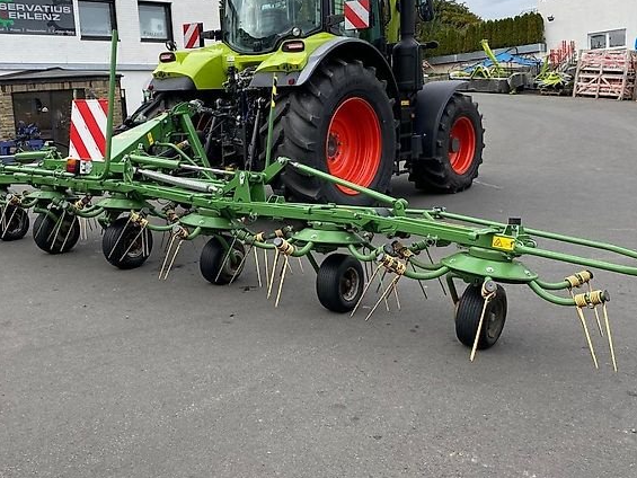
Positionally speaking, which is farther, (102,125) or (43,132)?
(43,132)

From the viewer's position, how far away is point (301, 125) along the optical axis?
20.1 ft

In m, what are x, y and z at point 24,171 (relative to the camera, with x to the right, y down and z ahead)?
(-2.70, -0.61, 6.47)

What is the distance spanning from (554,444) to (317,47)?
177 inches

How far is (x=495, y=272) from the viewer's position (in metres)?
3.75

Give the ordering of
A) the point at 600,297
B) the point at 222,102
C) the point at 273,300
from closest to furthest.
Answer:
the point at 600,297 → the point at 273,300 → the point at 222,102

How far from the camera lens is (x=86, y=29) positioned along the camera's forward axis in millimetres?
19395

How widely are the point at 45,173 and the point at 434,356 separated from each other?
13.0ft

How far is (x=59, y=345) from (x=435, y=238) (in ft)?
7.33

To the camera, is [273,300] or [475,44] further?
[475,44]

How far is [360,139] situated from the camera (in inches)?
284

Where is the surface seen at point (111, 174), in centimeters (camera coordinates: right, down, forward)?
(-169, -53, 579)

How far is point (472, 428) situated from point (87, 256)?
4221mm

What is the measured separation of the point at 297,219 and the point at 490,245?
1.36m

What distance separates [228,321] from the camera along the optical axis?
14.8 feet

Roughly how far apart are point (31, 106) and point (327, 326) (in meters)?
15.3

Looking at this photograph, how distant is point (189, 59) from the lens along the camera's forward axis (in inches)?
287

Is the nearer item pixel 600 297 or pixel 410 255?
pixel 600 297

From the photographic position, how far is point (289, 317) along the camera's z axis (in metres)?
4.57

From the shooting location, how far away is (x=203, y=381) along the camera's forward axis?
142 inches

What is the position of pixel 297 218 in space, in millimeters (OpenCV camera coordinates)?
(-139, -134, 4653)

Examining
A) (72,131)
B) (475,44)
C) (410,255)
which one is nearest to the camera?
(410,255)

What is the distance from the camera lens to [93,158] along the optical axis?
582 cm
